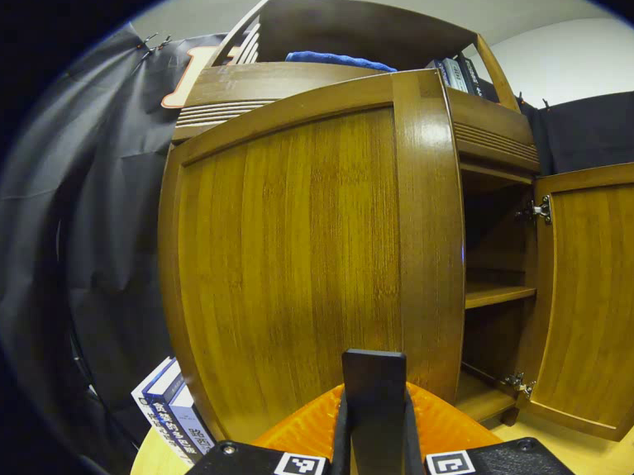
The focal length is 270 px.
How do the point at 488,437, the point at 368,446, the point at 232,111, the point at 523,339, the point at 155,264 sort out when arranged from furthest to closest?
the point at 155,264 > the point at 523,339 > the point at 232,111 > the point at 368,446 > the point at 488,437

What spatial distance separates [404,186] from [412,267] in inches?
1.92

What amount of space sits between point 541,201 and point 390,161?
1.135ft

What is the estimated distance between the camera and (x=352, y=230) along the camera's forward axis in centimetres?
14.9

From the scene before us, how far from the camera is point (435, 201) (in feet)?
0.408

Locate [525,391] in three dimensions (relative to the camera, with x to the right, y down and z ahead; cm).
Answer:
(36.8, 32.0, 28.8)

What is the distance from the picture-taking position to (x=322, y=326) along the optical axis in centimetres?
15.2

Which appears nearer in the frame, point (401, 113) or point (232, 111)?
point (401, 113)

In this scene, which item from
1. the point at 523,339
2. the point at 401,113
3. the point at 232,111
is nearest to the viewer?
the point at 401,113

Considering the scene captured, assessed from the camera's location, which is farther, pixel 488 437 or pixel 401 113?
pixel 401 113

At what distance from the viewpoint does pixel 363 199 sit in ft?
0.479

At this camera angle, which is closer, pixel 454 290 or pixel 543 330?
pixel 454 290

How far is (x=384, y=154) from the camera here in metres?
0.140

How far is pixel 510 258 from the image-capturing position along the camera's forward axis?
14.90 inches

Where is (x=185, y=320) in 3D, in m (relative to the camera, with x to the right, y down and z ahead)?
(-0.130, 0.083, 0.220)

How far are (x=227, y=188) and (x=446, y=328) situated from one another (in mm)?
184

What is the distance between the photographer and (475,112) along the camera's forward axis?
0.300 metres

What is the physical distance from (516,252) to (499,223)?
0.076 meters

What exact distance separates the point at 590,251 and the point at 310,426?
0.400 meters

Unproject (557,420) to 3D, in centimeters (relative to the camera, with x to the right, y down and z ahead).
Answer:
(39.2, 35.5, 19.2)

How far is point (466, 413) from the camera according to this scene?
12.84 inches

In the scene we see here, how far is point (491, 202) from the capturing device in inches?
16.95

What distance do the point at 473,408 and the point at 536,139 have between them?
114.3cm
